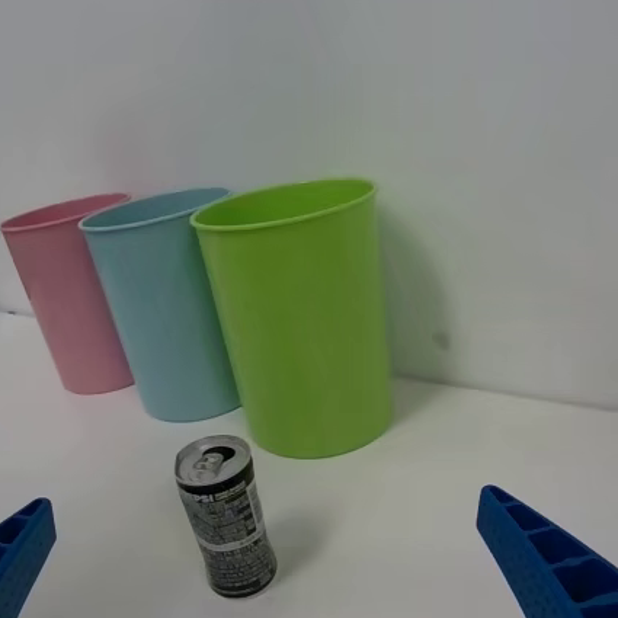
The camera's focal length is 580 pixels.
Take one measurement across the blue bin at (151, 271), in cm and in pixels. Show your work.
Actual size ≈ 26.0 cm
Edges: (154, 197), (163, 420)
Size in pixels = √((163 - 154)² + (420 - 197)²) = 223 px
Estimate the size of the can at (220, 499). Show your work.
Actual size ≈ 11.3 cm
Edges: (206, 437), (244, 597)
Size in pixels = √((244 - 206)² + (597 - 437)²) = 164 px
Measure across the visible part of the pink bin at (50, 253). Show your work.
Actual size ≈ 25.3 cm
Edges: (65, 203), (66, 387)
Size in pixels = √((66 - 65)² + (387 - 203)²) = 184 px
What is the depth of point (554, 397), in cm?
53.4
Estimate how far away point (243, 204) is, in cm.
56.3
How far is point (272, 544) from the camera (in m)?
0.43
